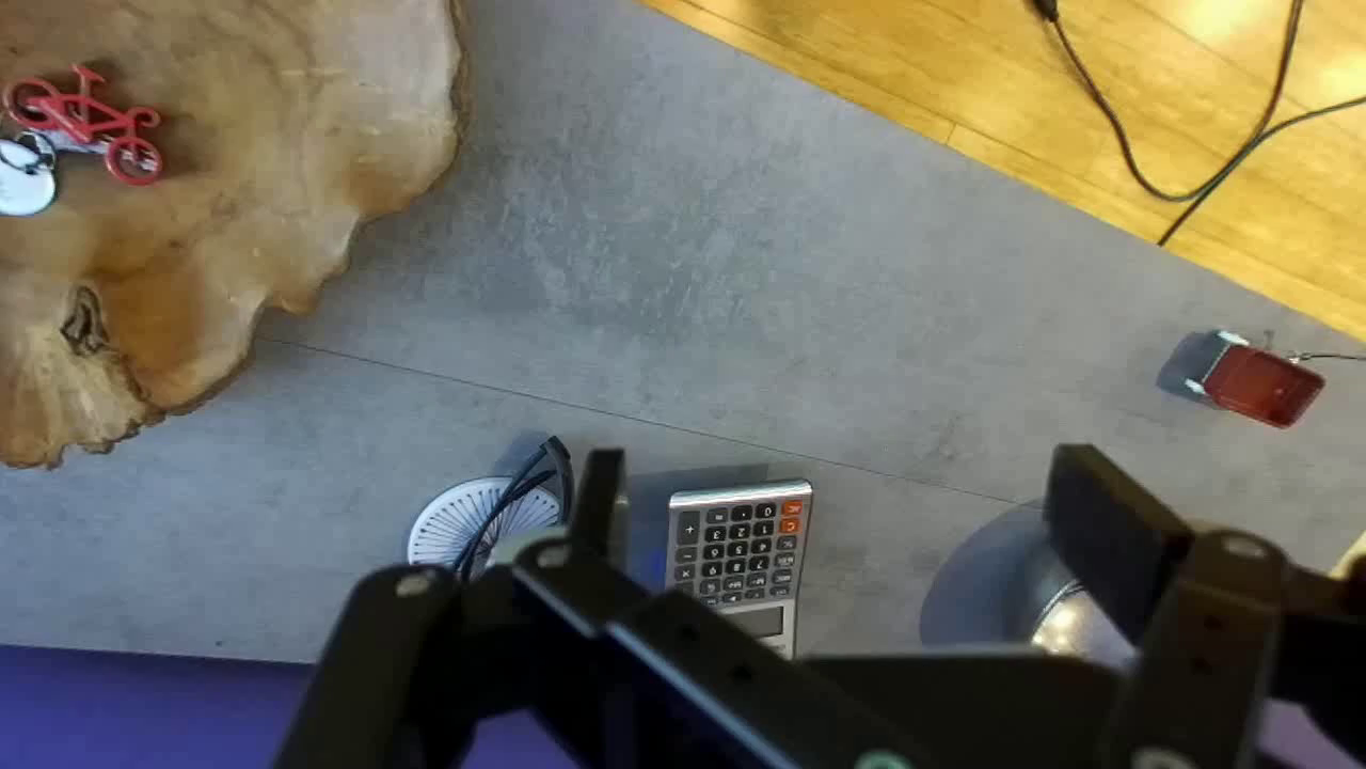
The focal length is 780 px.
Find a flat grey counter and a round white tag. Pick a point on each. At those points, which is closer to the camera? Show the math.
Flat grey counter: pixel (683, 268), depth ≈ 46.5 cm
Round white tag: pixel (27, 182), depth ≈ 33.7 cm
Comparison: 33.7 < 46.5
Closer: round white tag
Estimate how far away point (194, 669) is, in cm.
48.2
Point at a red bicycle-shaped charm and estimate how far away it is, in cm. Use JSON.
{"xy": [86, 115], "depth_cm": 33.0}
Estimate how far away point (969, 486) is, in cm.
62.4
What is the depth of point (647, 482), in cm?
52.8
